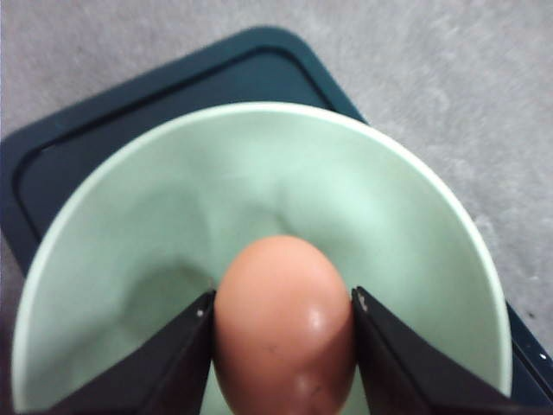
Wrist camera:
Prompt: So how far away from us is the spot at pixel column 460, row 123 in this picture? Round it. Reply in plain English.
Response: From the lens, the spot at pixel column 460, row 123 is about 22 centimeters away.

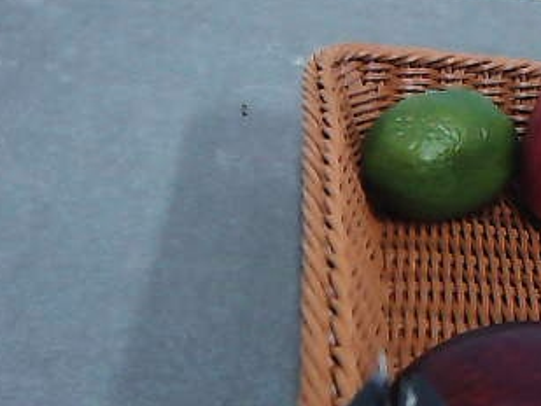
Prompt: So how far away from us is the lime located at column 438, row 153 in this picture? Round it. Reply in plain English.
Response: From the lens, the lime located at column 438, row 153 is about 33 centimeters away.

